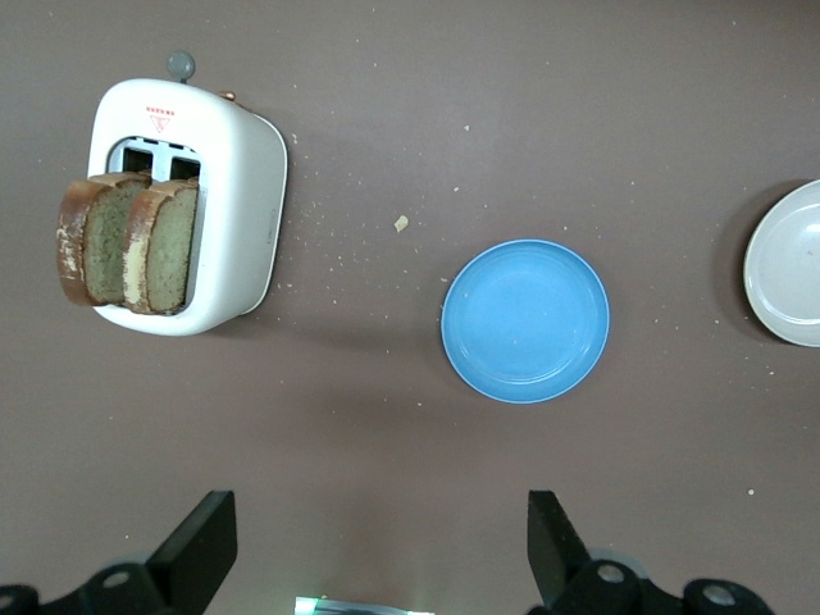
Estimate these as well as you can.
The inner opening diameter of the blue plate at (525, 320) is 19 centimeters.
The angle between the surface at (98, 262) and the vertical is 2 degrees.
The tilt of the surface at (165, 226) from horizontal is 86 degrees.
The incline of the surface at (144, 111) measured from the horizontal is 1 degree.
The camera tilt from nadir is 10 degrees.
